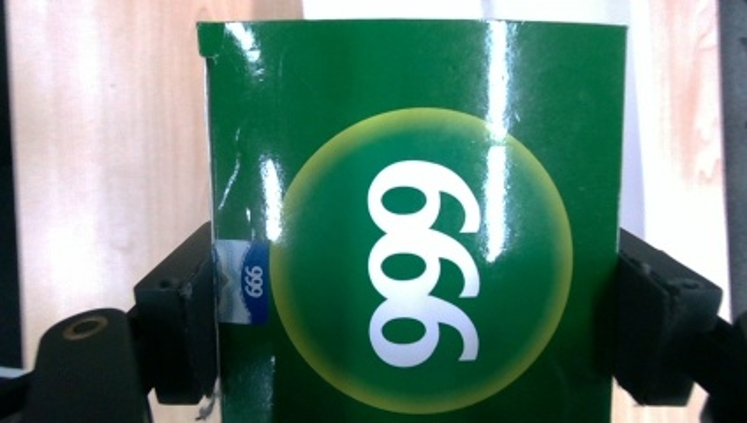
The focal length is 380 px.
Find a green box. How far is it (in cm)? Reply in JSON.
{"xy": [416, 136], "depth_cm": 7.0}
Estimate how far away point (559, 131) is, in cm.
7.1
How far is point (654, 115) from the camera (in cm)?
35.4
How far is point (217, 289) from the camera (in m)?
0.075
